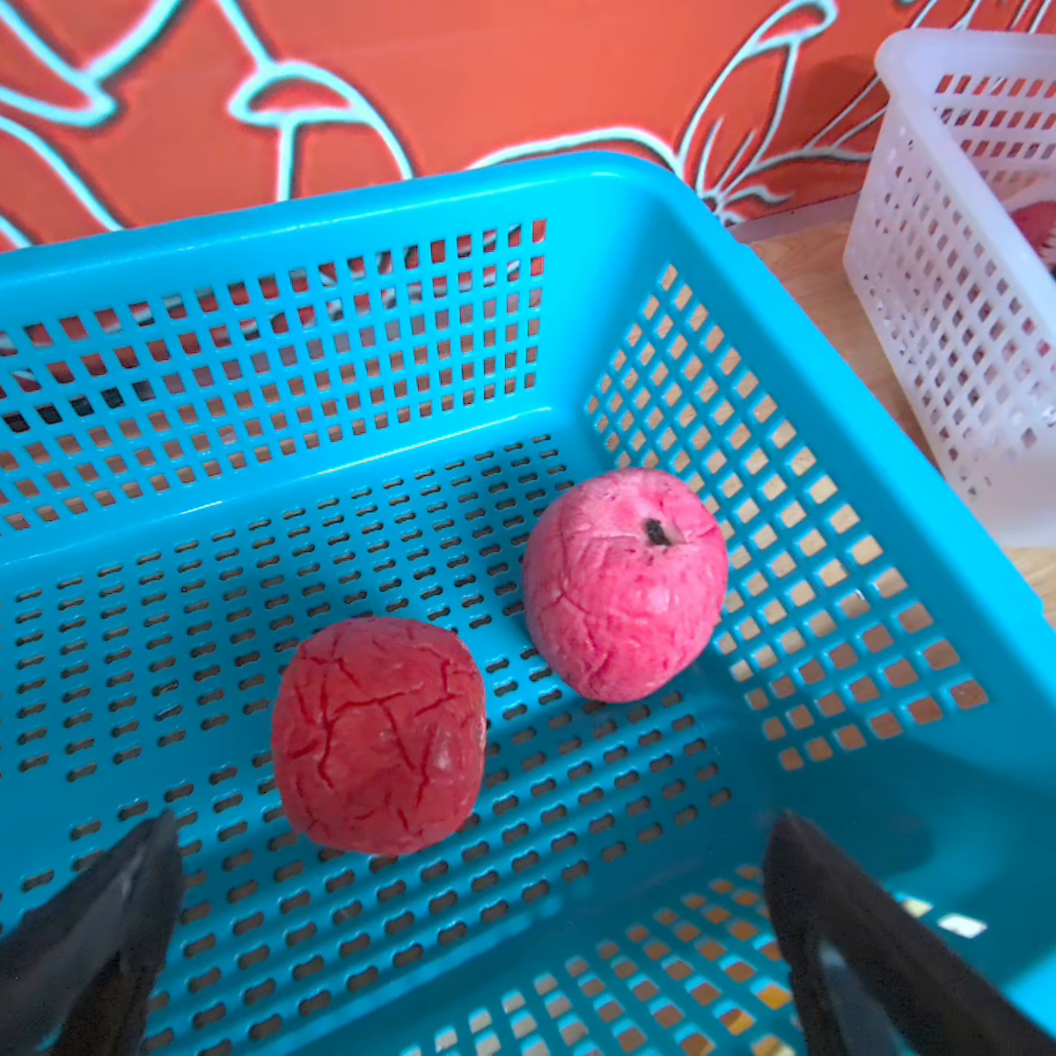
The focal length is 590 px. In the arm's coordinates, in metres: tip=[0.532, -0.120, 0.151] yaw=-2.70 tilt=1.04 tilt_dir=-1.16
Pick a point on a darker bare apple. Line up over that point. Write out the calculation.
Darker bare apple: at (377, 736)
Going straight down, the gripper lands at: (452, 880)
Offset right in the image ≈ -0.023 m
Offset up in the image ≈ 0.029 m
Image right, in the arm's axes = (cos(yaw), sin(yaw)) = (cos(-2.70), sin(-2.70)) = (-0.904, -0.427)
Image up, in the arm's axes = (-sin(yaw), cos(yaw)) = (0.427, -0.904)
Move = offset right × image right + offset up × image up = -0.023 × (-0.904, -0.427) + 0.029 × (0.427, -0.904) = (0.033, -0.016) m
Goal = tip + move = (0.532, -0.120) + (0.033, -0.016) = (0.565, -0.136) m
Length of the move = √(0.033² + (-0.016)²) = 0.037 m
Already lined up (within 0.02 m)? 0.037 ≥ 0.02, so no
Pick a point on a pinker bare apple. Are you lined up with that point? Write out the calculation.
Pinker bare apple: at (624, 584)
Going straight down, the gripper lands at: (452, 880)
Offset right in the image ≈ 0.050 m
Offset up in the image ≈ 0.071 m
Image right, in the arm's axes = (cos(yaw), sin(yaw)) = (cos(-2.70), sin(-2.70)) = (-0.904, -0.427)
Image up, in the arm's axes = (-sin(yaw), cos(yaw)) = (0.427, -0.904)
Move = offset right × image right + offset up × image up = 0.050 × (-0.904, -0.427) + 0.071 × (0.427, -0.904) = (-0.015, -0.086) m
Goal = tip + move = (0.532, -0.120) + (-0.015, -0.086) = (0.517, -0.206) m
Length of the move = √((-0.015)² + (-0.086)²) = 0.087 m
Lined up (within 0.02 m)? 0.087 ≥ 0.02, so no
